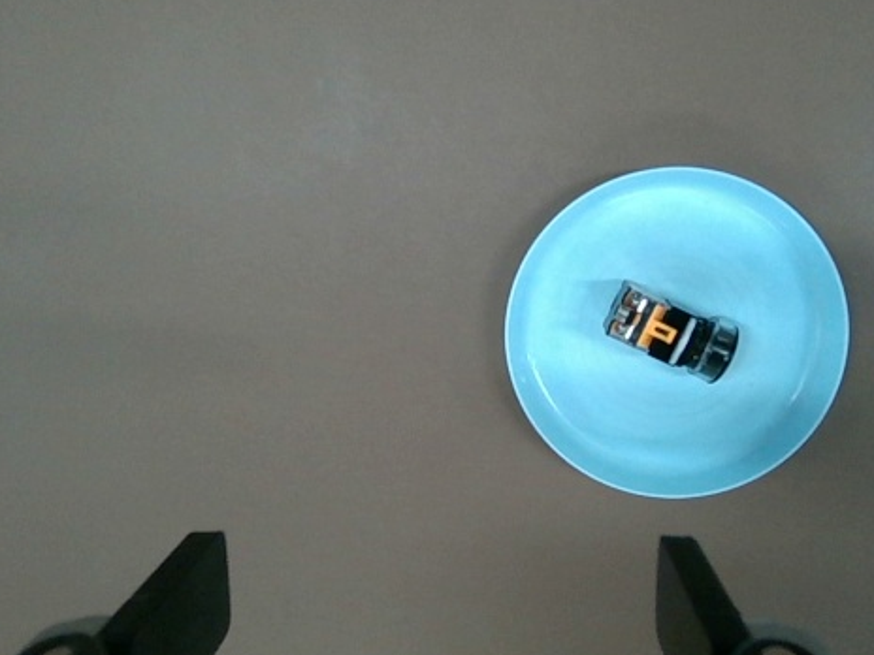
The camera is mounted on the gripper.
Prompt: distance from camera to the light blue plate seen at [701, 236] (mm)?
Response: The camera is 405 mm from the light blue plate seen at [701, 236].

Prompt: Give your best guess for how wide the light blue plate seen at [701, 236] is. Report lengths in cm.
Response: roughly 18.5 cm

